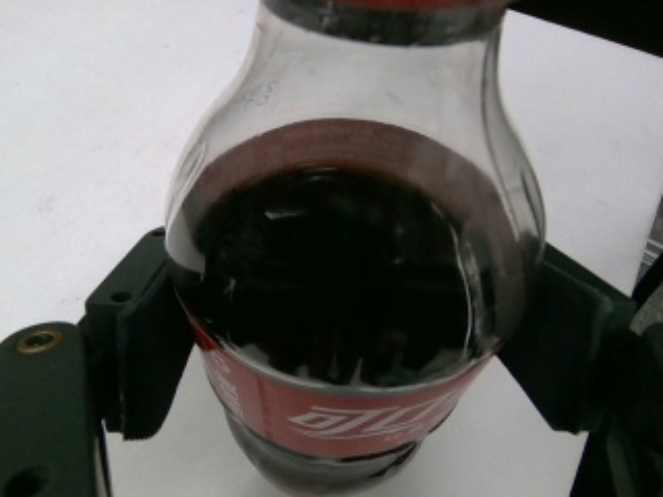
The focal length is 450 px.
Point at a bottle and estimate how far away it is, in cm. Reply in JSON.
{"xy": [355, 210], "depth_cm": 6.4}
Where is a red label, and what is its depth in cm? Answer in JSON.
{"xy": [324, 421], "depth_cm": 8.0}
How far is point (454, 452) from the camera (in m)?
0.180
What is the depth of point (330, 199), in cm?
6.4
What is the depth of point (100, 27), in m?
0.349
